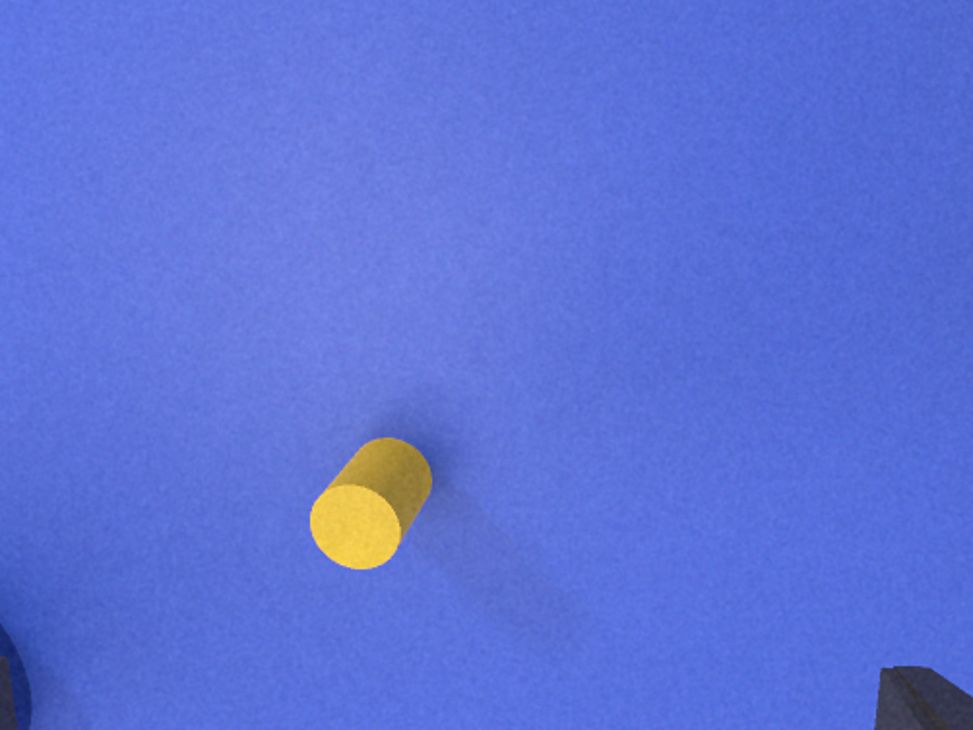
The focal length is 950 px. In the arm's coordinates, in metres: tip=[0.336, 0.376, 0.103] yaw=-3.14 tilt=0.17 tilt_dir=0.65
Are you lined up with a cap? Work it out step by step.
Cap: at (371, 504)
Where the gripper would land: (559, 396)
Error right in the image ≈ -0.040 m
Error up in the image ≈ -0.018 m
Image right, in the arm's axes = (cos(yaw), sin(yaw)) = (cos(-3.14), sin(-3.14)) = (-1.000, -0.002)
Image up, in the arm's axes = (-sin(yaw), cos(yaw)) = (0.002, -1.000)
Move = error right * image right + error up * image up = -0.040 * (-1.000, -0.002) + (-0.018) * (0.002, -1.000) = (0.040, 0.018) m
Target = tip + move = (0.336, 0.376) + (0.040, 0.018) = (0.376, 0.394) m
Distance to move = sqrt(0.040^2 + 0.018^2) = 0.044 m
Lined up (within 0.02 m)? 0.044 >= 0.02, so no
